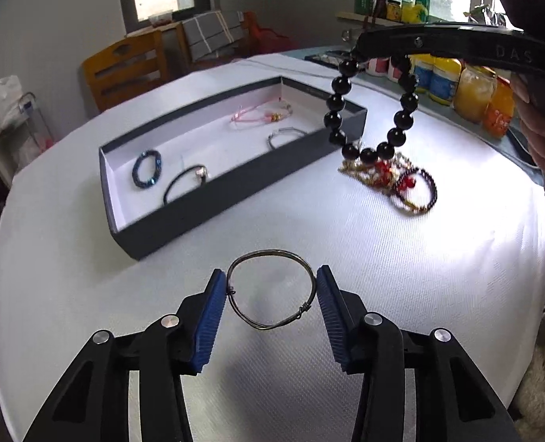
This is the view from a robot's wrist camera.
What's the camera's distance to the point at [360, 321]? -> 8 centimetres
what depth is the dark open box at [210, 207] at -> 20 centimetres
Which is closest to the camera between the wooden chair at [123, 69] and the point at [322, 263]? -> the point at [322, 263]
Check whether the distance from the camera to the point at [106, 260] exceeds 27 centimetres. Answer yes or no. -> no
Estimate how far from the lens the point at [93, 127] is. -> 38 centimetres
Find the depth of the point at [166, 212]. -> 17 centimetres
